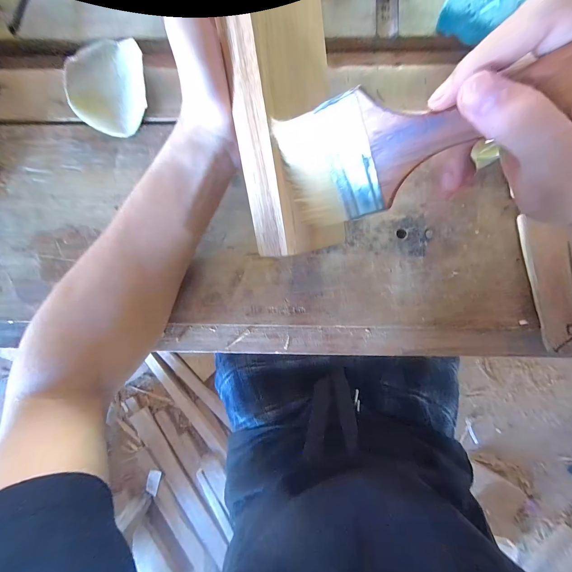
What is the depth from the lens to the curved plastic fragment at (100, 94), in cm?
26.9
